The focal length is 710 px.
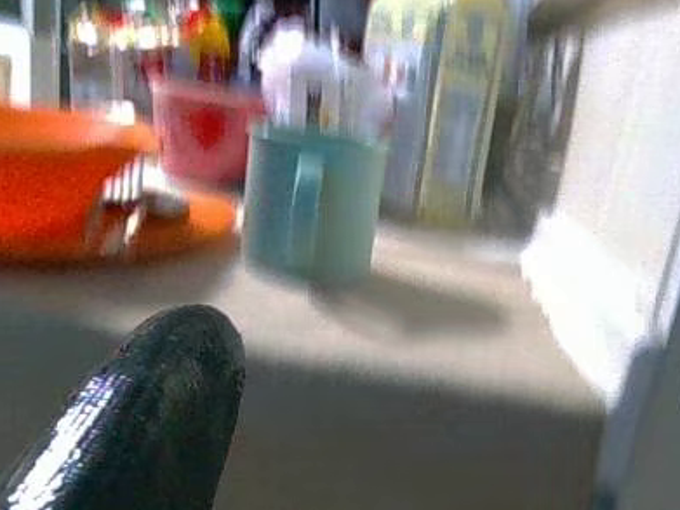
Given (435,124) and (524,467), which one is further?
(435,124)

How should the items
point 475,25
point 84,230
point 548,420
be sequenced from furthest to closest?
1. point 475,25
2. point 84,230
3. point 548,420

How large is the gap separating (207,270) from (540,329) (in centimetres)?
18.9

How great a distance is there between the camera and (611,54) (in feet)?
1.377

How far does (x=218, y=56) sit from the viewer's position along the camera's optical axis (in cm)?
77.5

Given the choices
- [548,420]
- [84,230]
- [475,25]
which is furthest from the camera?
[475,25]

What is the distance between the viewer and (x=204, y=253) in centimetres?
44.0

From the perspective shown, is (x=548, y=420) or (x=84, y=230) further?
(x=84, y=230)

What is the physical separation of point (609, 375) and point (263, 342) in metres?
0.152

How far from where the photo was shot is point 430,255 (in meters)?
0.518

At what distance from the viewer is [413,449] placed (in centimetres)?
30.9

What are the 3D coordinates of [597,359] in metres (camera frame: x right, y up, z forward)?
(0.117, -0.048, 0.310)

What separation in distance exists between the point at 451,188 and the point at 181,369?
57.1 cm

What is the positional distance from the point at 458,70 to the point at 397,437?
0.387 metres

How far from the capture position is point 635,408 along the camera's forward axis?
289 millimetres

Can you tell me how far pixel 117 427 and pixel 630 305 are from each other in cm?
28.3

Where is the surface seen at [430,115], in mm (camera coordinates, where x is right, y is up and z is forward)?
(79, 119, 610)

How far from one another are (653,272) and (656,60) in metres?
0.109

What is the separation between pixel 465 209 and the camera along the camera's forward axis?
0.645 metres

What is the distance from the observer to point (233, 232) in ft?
1.615

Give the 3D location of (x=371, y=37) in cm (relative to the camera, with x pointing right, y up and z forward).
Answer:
(3.1, 20.2, 67.3)

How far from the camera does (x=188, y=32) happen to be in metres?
0.792

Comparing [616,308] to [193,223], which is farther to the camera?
[193,223]
